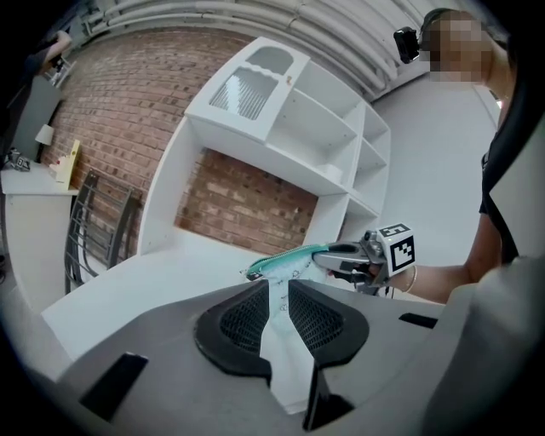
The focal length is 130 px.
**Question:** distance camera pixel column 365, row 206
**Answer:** Roughly 22.0 inches from the viewpoint.

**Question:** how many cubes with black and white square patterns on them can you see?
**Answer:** there's one patterned cube.

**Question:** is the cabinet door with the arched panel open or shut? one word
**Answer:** shut

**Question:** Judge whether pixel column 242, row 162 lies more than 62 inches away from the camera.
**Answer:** no

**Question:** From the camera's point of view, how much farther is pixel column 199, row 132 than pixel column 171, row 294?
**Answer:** Pixel column 199, row 132 sits 6.5 inches further back.

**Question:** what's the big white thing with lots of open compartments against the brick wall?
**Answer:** it's a white shelving unit.

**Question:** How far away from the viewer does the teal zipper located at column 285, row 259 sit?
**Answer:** The camera is 9.3 inches from the teal zipper located at column 285, row 259.

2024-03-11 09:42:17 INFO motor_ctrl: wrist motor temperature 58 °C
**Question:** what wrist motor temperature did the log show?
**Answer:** the log showed a wrist motor temperature of 58 °C.

